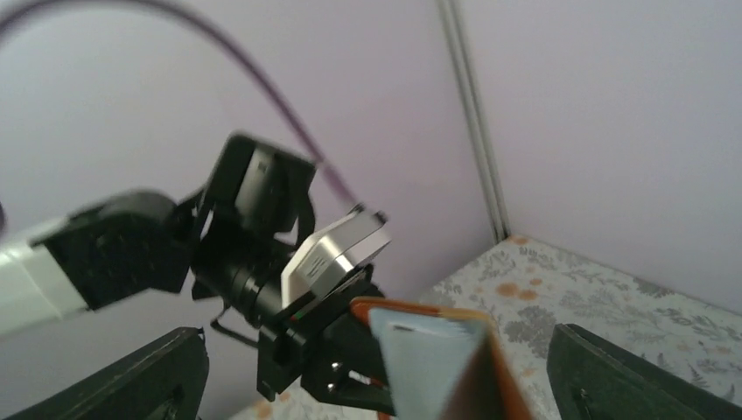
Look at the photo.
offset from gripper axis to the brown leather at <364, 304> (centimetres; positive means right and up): -1.0, -7.9
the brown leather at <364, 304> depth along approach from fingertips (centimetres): 11.5
